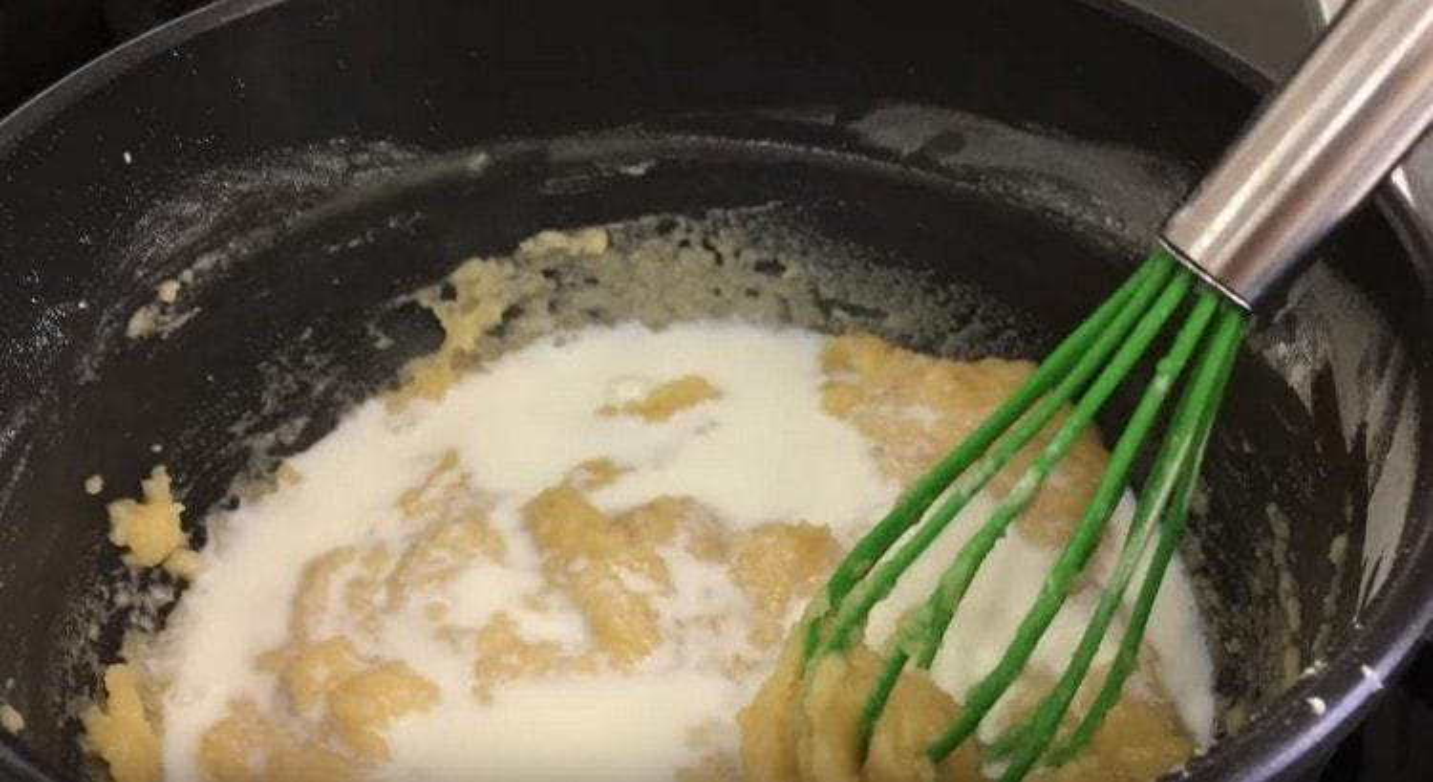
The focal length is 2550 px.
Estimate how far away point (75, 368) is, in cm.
55.4
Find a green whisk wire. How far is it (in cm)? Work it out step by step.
Pixel: (1017, 501)
Edges: (860, 735), (1185, 272)
Size in pixels = sqrt((1185 - 860)**2 + (735 - 272)**2) = 566 px
Physical size ~ 10.5 cm
Depth = focal length * physical size / size in pixels = 2550 * 10.5 / 566 = 47.3 cm
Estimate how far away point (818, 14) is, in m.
0.572
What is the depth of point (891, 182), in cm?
60.4
